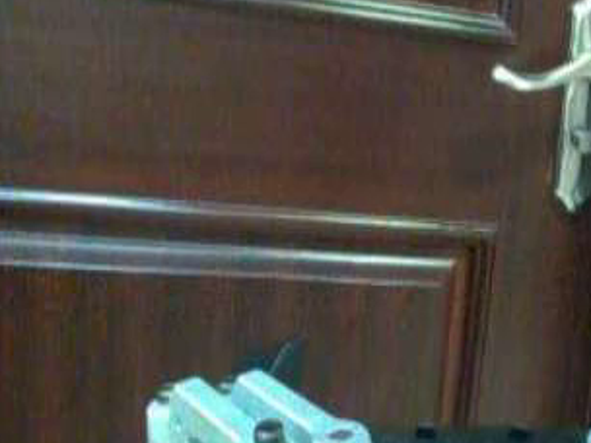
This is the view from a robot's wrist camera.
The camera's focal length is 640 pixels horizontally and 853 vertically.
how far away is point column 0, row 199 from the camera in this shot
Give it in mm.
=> 545 mm or so.
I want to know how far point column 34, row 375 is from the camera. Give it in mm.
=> It's 579 mm away.
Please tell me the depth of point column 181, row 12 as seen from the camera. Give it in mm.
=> The depth is 513 mm.
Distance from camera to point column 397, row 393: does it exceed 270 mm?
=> yes
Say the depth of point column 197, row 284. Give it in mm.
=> Estimated at 563 mm.
